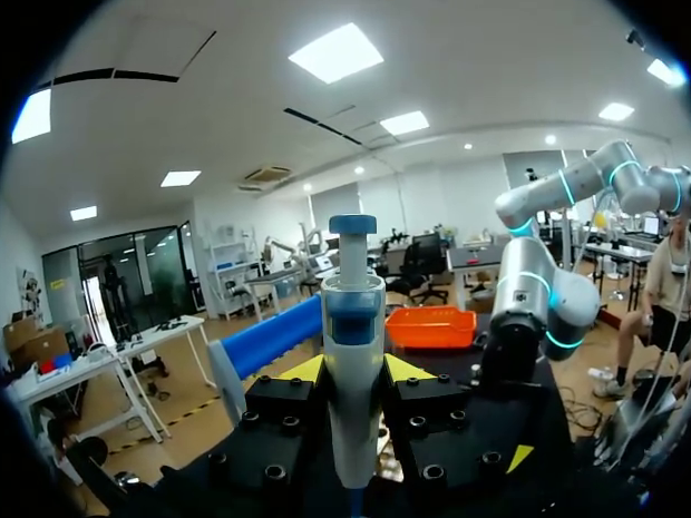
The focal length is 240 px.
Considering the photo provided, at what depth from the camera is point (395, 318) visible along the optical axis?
2.677 ft

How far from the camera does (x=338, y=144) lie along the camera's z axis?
3.491 meters

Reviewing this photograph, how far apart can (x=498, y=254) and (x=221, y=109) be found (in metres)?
3.080

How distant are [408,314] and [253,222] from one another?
5.188 m

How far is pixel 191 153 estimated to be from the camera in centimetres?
237.6

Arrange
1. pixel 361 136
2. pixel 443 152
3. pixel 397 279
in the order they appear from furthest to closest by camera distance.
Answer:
pixel 443 152 → pixel 361 136 → pixel 397 279

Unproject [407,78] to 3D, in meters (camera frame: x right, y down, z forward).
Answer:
(0.598, -1.832, 1.814)

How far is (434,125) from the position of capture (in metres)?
3.035

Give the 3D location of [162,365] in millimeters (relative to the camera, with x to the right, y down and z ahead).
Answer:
(-2217, 1241, 1982)

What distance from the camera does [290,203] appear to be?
6.385m

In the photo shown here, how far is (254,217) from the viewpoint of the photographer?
5.335 meters

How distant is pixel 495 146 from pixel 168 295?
7862 millimetres

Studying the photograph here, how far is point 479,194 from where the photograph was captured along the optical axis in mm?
4519

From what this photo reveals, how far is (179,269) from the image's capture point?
15.644 feet

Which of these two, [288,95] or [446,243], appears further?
[446,243]

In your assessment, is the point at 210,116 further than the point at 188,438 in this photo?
Yes

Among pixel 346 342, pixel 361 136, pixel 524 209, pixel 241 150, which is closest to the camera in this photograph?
pixel 346 342

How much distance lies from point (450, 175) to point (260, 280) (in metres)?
4.472

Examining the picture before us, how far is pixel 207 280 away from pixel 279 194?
261.9cm

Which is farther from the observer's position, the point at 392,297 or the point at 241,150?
the point at 392,297

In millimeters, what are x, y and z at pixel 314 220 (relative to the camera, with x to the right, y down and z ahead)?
(-876, -1116, 6685)

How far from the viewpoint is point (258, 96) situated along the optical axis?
5.746 ft

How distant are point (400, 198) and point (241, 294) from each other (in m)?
4.118
